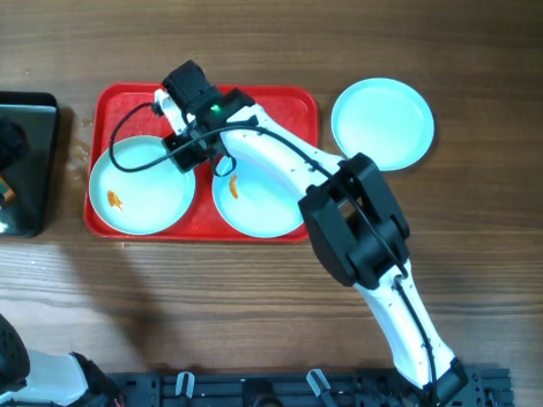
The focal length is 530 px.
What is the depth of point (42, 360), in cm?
59.7
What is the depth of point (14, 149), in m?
0.785
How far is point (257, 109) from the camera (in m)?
0.667
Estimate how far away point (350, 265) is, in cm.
56.0
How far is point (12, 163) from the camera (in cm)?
77.1
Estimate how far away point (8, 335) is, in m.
0.474
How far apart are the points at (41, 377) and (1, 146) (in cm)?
35.7
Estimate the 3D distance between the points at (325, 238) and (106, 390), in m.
0.387
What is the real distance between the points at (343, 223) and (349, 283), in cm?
7.8
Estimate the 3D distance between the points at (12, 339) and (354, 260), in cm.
34.5
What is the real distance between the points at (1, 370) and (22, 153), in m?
0.423
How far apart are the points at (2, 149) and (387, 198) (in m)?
0.543
